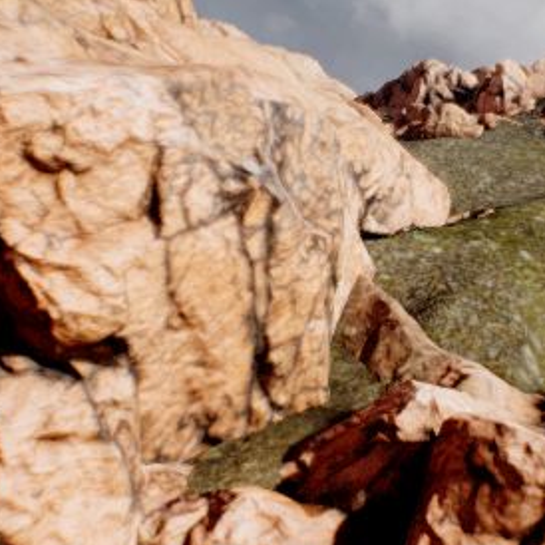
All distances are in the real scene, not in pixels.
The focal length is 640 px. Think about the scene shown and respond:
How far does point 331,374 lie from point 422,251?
633 inches

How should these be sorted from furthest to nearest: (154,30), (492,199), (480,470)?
(492,199)
(154,30)
(480,470)

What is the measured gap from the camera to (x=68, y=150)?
72.2ft

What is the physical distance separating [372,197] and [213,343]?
23633 millimetres

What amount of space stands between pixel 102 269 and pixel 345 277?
1962 centimetres

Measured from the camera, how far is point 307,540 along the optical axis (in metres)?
22.8

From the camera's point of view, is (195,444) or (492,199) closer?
(195,444)

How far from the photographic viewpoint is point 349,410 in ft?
104

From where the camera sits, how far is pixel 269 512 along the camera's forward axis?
2350 centimetres

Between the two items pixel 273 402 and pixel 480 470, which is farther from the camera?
pixel 273 402

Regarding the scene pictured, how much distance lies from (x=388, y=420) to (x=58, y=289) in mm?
13315

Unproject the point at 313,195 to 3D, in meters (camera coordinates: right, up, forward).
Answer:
(2.10, 3.66, 30.33)

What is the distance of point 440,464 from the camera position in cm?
2232

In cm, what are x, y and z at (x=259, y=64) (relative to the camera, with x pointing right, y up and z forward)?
(-62, 1482, 4588)

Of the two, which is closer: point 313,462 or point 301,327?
point 313,462

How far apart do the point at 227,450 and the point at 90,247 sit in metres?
11.2

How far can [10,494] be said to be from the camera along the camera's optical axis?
21.4 meters

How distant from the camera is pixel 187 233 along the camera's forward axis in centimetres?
2422

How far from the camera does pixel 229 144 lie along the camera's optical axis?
86.2 feet

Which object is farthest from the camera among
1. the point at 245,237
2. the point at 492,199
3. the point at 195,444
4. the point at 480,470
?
the point at 492,199

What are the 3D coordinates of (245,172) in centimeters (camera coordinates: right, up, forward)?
(-88, 402, 2591)

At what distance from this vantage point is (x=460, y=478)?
21.5 metres

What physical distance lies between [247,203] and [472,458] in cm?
1280
